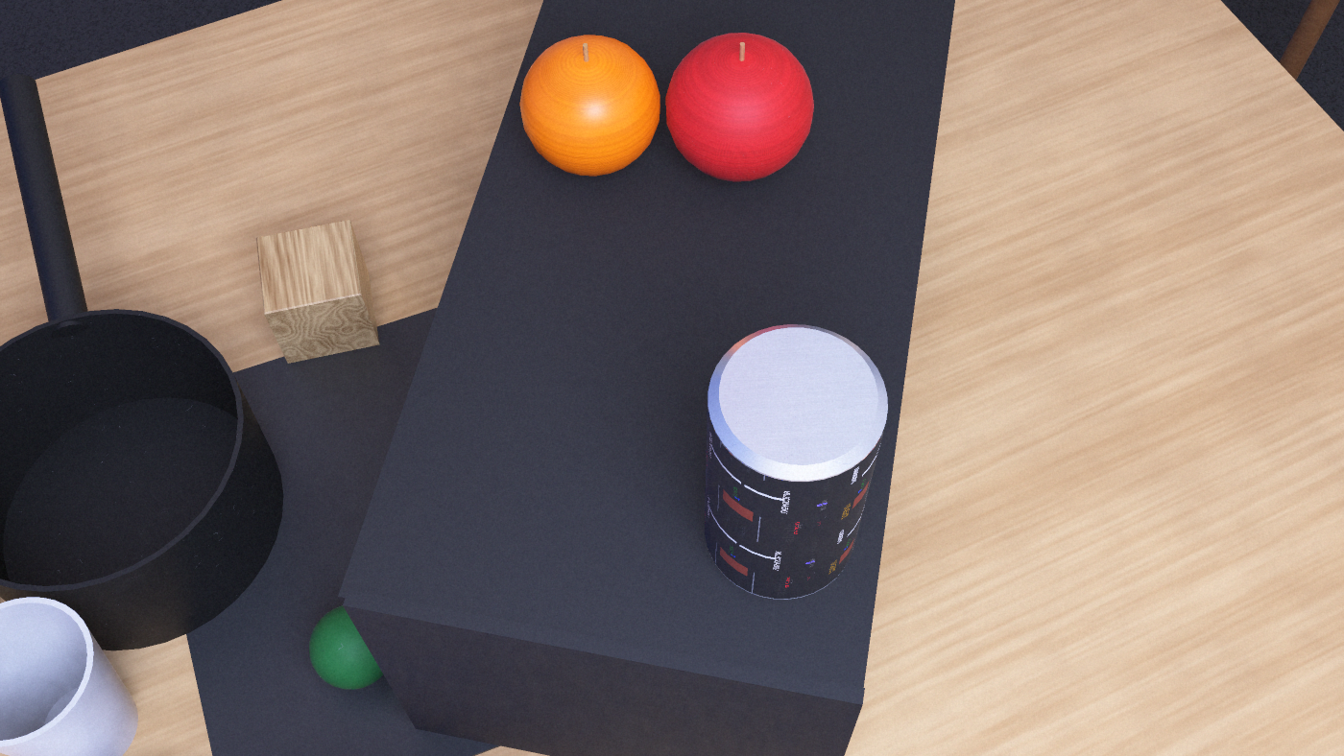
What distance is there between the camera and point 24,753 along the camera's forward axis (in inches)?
26.31

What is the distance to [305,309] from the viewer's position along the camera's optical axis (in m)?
0.822

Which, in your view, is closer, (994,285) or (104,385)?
(104,385)

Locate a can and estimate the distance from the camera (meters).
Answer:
(790, 458), 0.486 meters

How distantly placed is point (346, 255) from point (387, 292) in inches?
2.48

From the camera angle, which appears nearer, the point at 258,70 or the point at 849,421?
the point at 849,421

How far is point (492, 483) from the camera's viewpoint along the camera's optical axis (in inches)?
24.33

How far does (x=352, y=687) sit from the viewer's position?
73.5 centimetres

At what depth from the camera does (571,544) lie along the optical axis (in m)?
0.602

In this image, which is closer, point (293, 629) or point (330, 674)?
point (330, 674)

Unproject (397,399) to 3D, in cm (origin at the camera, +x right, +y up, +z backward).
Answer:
(-17.0, -1.3, -85.2)

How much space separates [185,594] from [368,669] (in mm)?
109

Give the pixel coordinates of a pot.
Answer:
[120,445]

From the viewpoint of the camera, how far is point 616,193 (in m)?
0.701

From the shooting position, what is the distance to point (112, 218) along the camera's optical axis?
0.929m

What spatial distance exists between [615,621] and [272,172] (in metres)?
0.506

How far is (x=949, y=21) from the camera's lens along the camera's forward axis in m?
0.760

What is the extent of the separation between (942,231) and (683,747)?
1.345ft

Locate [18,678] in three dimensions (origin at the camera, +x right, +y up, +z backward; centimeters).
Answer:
(-34.4, -15.8, -72.1)
